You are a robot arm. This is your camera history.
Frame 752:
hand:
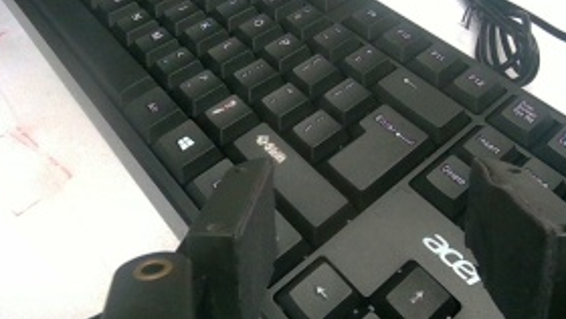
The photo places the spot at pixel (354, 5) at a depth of 0.201 meters.
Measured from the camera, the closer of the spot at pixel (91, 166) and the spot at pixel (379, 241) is the spot at pixel (379, 241).
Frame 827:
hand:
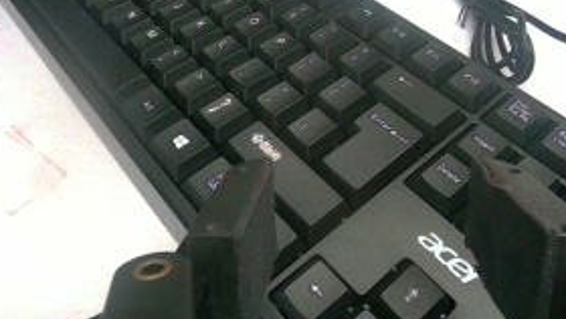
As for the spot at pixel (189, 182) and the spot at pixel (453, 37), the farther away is the spot at pixel (453, 37).
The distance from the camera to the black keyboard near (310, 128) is 0.155 meters.
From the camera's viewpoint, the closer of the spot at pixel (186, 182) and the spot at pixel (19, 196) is the spot at pixel (186, 182).
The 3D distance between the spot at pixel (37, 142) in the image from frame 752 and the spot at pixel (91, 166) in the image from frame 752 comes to 0.029 meters.
